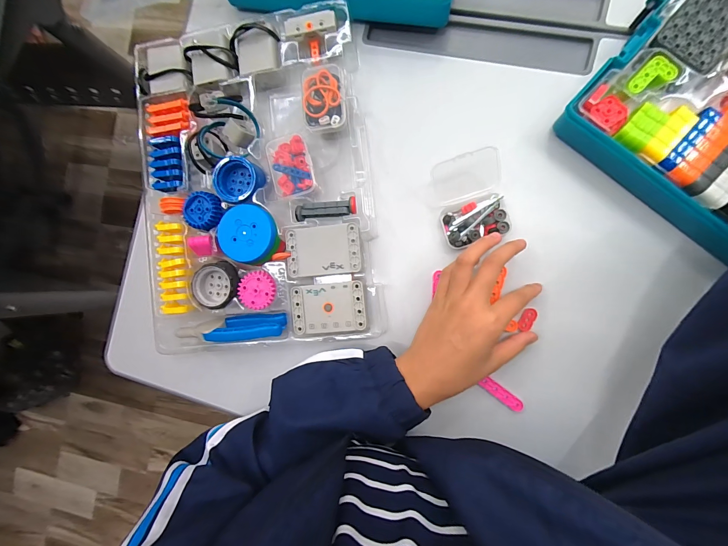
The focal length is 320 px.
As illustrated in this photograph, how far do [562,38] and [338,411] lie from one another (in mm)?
436

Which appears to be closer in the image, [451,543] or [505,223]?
[451,543]

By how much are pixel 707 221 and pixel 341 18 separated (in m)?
0.395

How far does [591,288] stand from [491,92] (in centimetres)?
22.7

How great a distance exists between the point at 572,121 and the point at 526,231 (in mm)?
107

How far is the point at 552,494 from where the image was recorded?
16.9 cm

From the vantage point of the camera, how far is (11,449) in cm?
114.8

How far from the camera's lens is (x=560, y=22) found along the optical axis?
1.110 ft

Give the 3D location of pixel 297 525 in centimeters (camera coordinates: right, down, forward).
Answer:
(-3.5, 13.3, 16.8)

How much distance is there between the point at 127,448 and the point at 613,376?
1370mm

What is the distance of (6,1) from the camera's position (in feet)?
1.898

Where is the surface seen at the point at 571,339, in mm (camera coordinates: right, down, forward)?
(211, 68, 326)

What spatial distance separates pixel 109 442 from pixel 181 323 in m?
1.048

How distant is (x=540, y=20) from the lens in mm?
343

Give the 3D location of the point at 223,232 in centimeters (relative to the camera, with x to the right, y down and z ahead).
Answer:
(-14.9, -4.3, 33.9)

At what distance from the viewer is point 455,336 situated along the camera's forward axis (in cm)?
27.5

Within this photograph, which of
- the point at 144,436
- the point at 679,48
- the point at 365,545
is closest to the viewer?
the point at 365,545

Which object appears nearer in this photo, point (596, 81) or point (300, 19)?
point (596, 81)

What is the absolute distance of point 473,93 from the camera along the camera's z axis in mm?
341

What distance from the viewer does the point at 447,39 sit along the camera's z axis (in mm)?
357

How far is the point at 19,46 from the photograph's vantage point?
62.2 cm

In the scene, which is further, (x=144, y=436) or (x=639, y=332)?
(x=144, y=436)

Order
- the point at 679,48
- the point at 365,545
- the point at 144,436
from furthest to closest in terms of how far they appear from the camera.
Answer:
1. the point at 144,436
2. the point at 679,48
3. the point at 365,545
